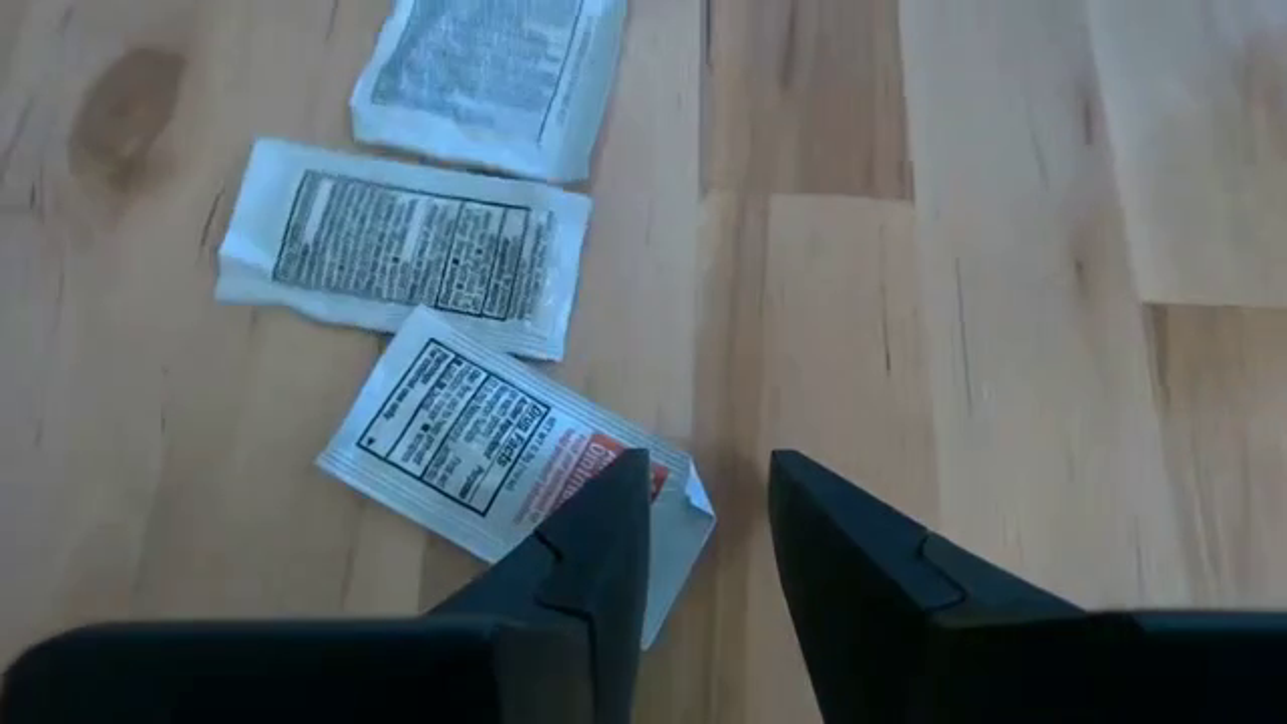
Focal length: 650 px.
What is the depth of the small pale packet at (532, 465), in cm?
10.3
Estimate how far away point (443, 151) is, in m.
0.117
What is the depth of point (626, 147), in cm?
12.1
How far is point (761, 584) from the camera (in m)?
0.106
